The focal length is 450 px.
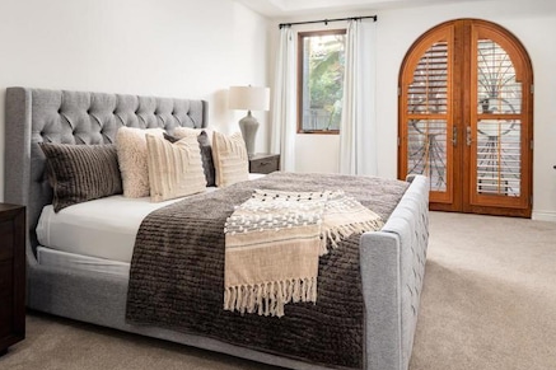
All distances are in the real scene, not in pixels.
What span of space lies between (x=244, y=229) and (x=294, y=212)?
0.24 meters

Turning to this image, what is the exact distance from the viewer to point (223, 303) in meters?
1.92

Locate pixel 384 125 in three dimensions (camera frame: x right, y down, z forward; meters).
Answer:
(1.34, -0.75, 5.53)

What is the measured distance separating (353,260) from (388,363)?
0.40 m

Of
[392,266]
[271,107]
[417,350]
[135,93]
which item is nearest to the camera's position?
[392,266]

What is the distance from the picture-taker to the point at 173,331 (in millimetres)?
2094

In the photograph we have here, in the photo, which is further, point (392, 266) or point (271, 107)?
point (271, 107)

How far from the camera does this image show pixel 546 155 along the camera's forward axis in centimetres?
486

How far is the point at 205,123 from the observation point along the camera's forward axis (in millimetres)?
4392

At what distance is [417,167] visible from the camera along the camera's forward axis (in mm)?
5409

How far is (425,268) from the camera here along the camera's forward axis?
3.27 m

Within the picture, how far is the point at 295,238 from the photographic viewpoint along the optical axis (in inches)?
71.0

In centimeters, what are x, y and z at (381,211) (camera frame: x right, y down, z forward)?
(52, 13, 223)

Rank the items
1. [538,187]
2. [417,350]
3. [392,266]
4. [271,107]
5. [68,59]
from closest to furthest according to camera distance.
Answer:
[392,266] < [417,350] < [68,59] < [538,187] < [271,107]

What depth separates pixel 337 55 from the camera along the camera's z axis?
5.76m

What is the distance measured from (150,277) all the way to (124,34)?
2231mm

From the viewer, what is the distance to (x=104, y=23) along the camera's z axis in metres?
3.34

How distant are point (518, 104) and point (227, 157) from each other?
3548 mm

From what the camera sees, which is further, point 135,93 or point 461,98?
point 461,98

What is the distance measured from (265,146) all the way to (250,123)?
1.12 m

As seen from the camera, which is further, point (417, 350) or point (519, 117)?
point (519, 117)

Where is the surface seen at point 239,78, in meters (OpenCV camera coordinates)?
(-0.44, -1.25, 5.27)

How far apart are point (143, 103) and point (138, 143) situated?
87 centimetres
